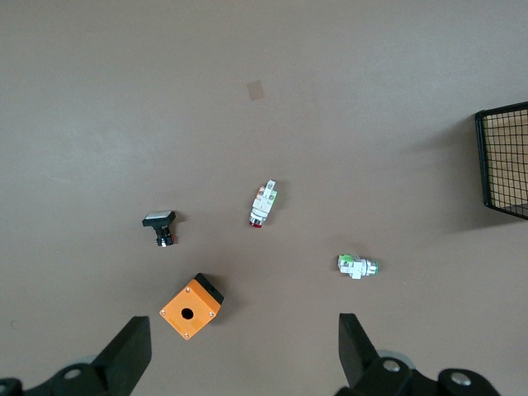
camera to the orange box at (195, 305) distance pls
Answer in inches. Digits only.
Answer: 21.7
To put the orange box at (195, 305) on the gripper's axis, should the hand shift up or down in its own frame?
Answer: down
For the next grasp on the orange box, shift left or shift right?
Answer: left
